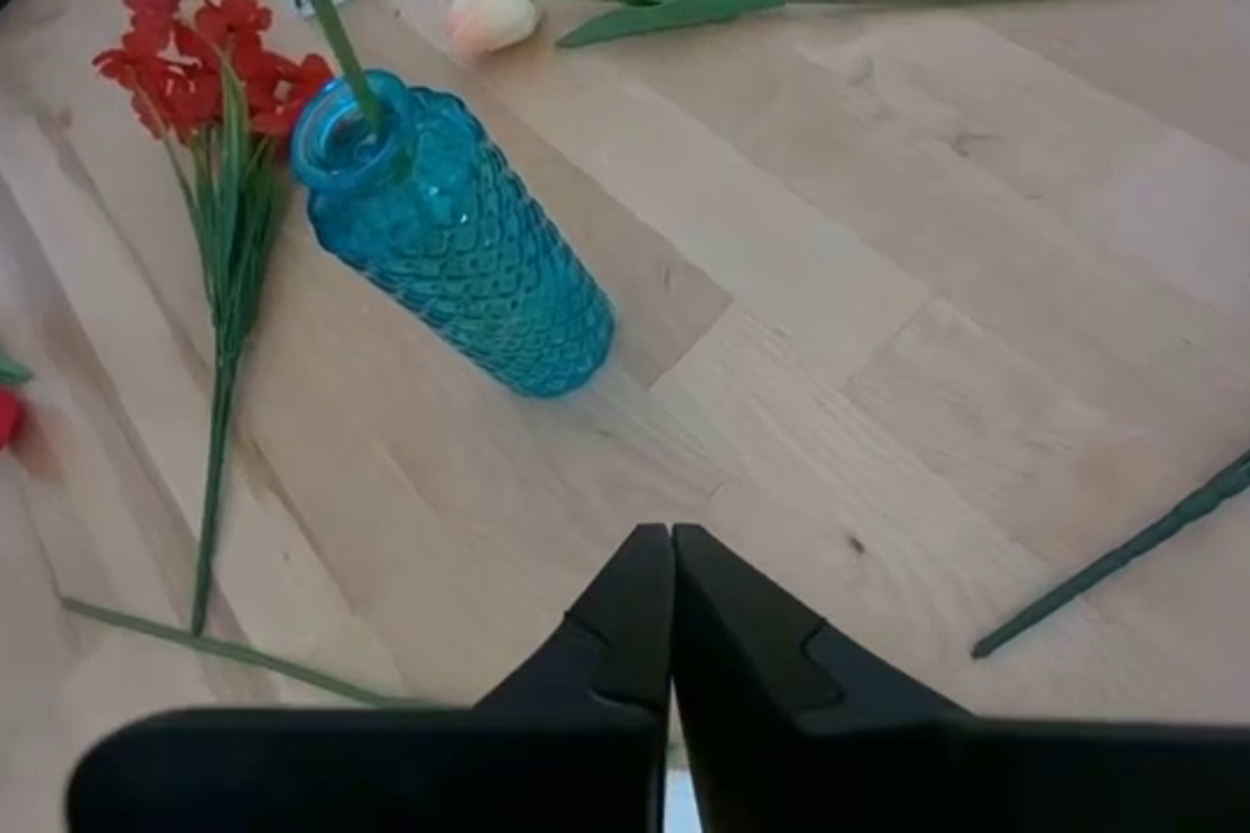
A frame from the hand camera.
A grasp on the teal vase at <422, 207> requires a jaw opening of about 4.9 centimeters.
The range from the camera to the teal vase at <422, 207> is 18.8 centimeters.
